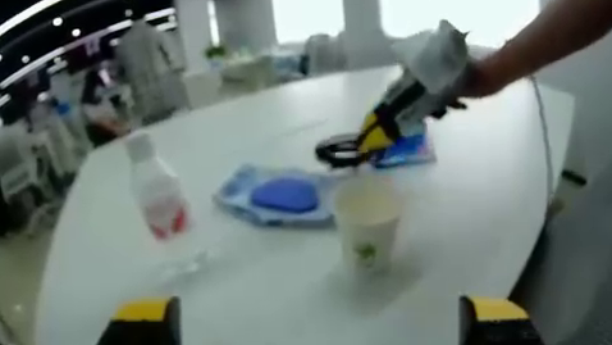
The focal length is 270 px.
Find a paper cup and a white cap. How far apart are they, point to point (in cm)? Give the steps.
Paper cup: pixel (365, 200), depth ~ 28.7 cm
White cap: pixel (138, 143), depth ~ 22.2 cm
Gap in the image plane ~ 23.3 cm
Depth gap = 28.7 - 22.2 = 6.5 cm
Distance = sqrt(gap in the image plane**2 + depth gap**2) = sqrt(23.3**2 + 6.5**2) = 24.2 cm
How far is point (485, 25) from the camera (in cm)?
174.5
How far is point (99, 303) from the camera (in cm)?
24.8
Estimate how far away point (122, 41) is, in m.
1.762
